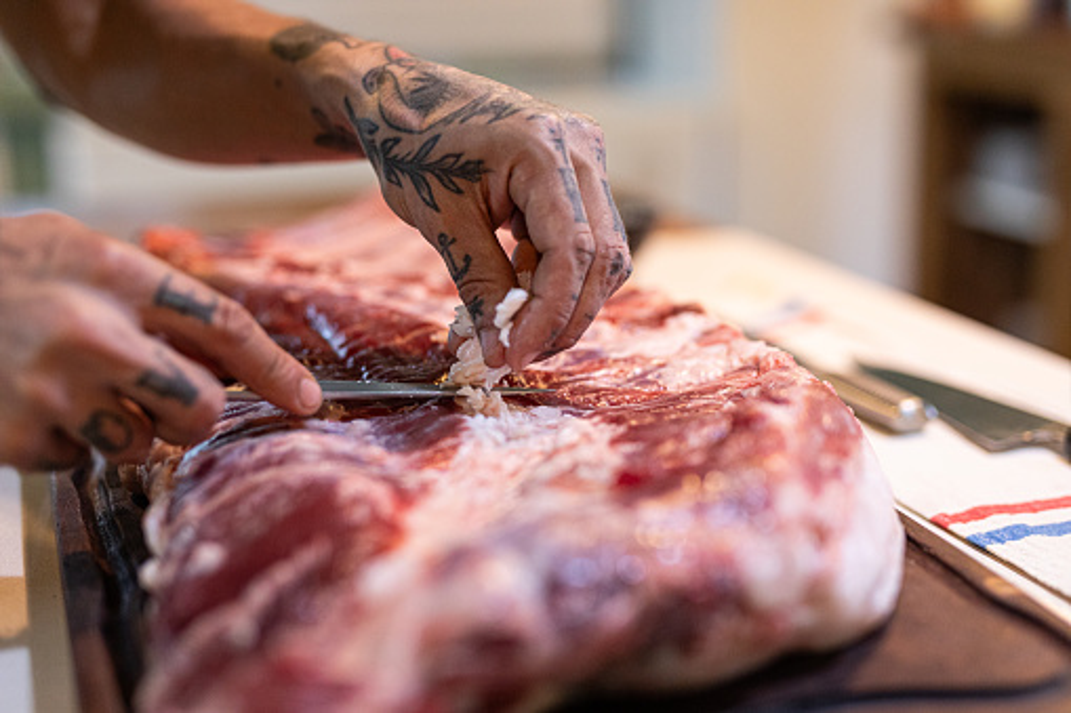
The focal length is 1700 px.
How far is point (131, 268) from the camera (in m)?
0.917
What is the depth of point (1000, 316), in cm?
304.6
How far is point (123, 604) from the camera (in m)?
0.978
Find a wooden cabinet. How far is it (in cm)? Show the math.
Pixel: (952, 160)
Opposite edges: (985, 34), (1006, 329)
Span in pixels = sqrt((1006 - 985)^2 + (329 - 34)^2) = 296 px
Real span ≈ 50.0 cm
Depth = focal length * real span / span in pixels = 1700 * 50.0 / 296 = 287.2 cm
